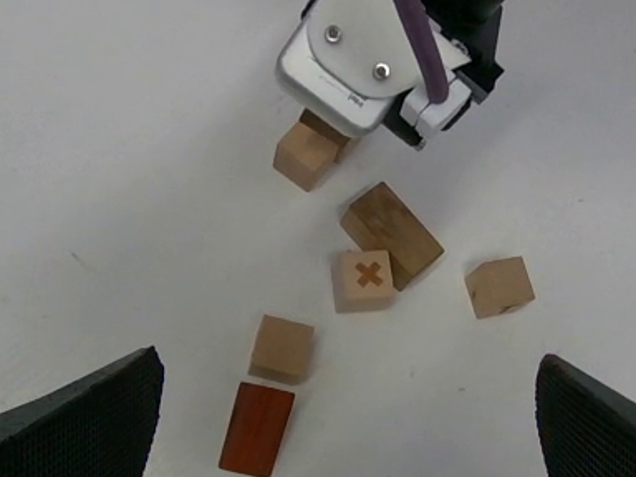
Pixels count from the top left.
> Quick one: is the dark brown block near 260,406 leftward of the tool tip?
Yep.
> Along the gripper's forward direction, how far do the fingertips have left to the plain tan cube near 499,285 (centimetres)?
18 centimetres ahead.
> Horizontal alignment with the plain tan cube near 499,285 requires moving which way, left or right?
Looks like right.
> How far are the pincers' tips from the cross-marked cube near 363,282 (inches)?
Estimated at 9 inches.
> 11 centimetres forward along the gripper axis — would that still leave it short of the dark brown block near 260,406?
Nope.
